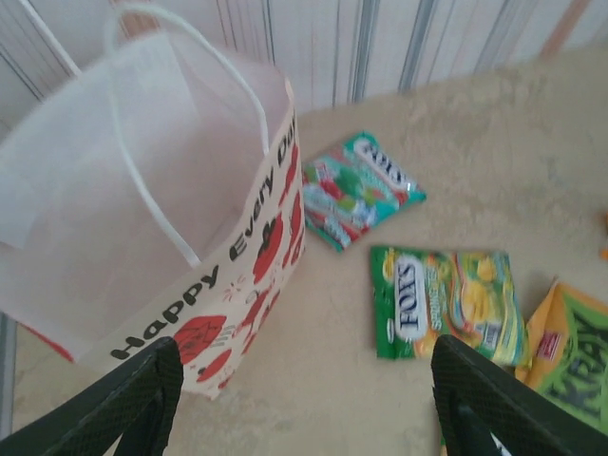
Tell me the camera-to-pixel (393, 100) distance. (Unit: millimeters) 586 mm.
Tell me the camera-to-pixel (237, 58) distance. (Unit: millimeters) 261 mm.
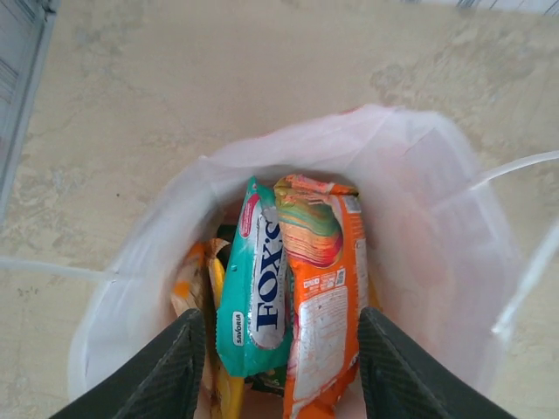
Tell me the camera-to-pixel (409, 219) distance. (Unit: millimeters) 244 mm.
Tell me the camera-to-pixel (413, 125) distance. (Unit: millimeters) 190 mm.
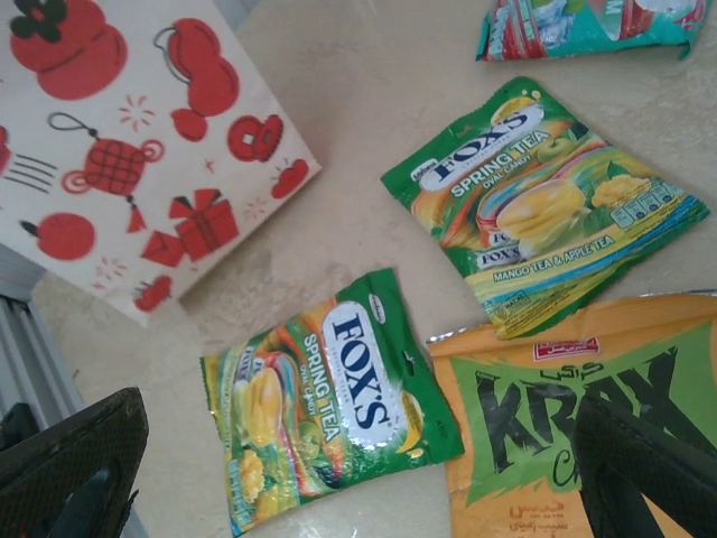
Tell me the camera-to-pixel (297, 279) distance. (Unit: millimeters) 371 mm.
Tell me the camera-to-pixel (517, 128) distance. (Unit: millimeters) 306 mm.
